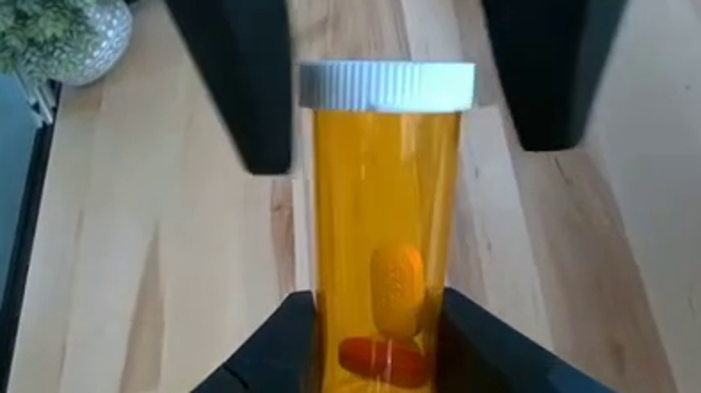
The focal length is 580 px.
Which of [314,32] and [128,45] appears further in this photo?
[128,45]

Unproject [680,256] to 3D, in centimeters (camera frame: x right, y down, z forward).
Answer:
(14.8, 2.7, 26.5)

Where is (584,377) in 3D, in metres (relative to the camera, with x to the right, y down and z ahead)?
(0.029, 0.022, 0.072)

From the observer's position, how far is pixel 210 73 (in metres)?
0.073

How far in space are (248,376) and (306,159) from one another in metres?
0.305

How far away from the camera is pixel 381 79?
3.16 inches

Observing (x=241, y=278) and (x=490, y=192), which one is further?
(x=241, y=278)

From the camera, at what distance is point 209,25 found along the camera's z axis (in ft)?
0.228

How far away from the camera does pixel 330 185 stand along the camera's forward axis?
88 mm

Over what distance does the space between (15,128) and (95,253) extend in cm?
195.6

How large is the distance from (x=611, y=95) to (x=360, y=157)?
26.9cm

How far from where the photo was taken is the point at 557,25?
78mm

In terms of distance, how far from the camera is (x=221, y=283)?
35.3 centimetres

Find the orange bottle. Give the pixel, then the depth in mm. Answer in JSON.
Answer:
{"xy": [385, 322], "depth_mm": 89}

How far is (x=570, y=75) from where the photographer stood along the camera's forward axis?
0.266ft

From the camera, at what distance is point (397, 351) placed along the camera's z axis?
0.296 ft

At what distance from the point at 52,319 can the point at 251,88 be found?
0.390 metres

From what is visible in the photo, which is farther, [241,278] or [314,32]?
[314,32]
